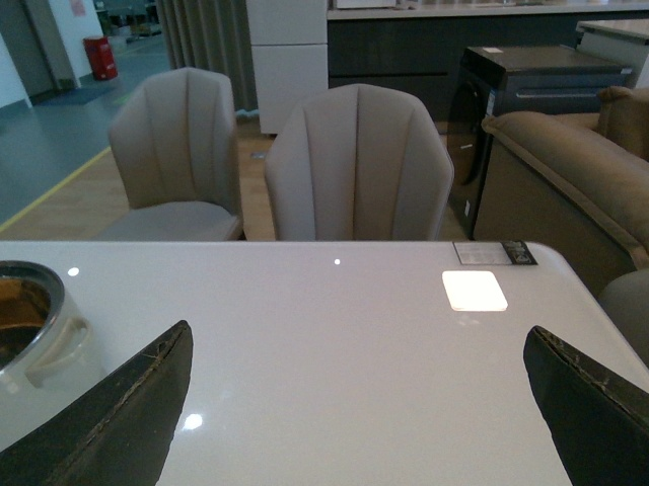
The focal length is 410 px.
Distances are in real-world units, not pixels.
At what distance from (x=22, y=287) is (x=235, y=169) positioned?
919 mm

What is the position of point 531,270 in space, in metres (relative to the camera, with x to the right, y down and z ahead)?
(0.364, 0.041, 0.707)

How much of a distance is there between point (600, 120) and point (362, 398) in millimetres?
1540

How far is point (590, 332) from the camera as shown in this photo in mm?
581

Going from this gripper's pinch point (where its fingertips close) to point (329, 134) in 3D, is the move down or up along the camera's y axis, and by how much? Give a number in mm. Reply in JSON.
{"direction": "up", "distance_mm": 303}

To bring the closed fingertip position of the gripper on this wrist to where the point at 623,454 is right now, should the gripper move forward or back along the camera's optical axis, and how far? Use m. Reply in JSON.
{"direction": "back", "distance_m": 0.028}

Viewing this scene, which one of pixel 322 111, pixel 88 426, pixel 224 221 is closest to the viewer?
pixel 88 426

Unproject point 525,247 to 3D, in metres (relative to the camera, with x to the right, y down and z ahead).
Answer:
(0.378, -0.001, 0.757)

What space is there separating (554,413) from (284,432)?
0.400 m

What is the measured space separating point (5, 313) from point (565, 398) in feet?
1.898

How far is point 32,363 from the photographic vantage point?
35.5cm

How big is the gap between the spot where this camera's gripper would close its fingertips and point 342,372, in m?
0.439

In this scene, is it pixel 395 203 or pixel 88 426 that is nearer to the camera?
pixel 88 426

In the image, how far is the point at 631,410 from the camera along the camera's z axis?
2.79 inches

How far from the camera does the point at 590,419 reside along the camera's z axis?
0.258 feet

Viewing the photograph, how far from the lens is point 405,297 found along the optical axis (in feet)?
2.133

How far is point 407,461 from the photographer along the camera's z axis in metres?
0.418

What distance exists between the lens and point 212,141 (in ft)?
4.213

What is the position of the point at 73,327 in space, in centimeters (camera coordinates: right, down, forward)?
(-25.1, 8.0, 40.0)

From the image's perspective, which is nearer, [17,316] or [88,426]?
[88,426]

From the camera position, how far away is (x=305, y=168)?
1002mm

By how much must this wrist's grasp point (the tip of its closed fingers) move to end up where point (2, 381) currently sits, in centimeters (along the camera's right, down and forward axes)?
(-27.6, 8.9, 23.2)

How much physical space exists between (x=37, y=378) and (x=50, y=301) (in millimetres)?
99

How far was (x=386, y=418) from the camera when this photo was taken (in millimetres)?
459

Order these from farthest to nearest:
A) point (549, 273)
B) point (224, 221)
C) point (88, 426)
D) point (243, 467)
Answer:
point (224, 221), point (549, 273), point (243, 467), point (88, 426)

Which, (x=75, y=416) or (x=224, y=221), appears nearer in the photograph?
(x=75, y=416)

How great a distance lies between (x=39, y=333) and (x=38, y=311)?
0.120m
